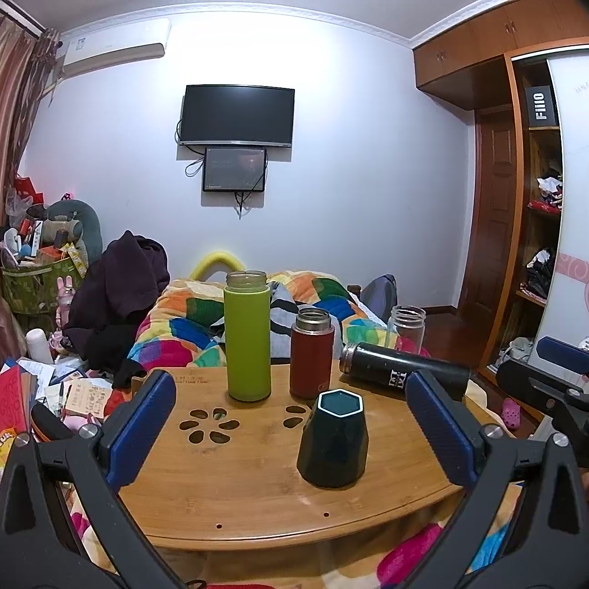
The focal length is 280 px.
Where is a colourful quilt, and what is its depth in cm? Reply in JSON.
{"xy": [174, 336], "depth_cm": 73.2}
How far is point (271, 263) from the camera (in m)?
1.947
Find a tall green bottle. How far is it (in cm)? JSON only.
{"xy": [247, 293], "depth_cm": 33.7}
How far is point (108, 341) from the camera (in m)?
0.686
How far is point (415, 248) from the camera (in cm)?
216.6
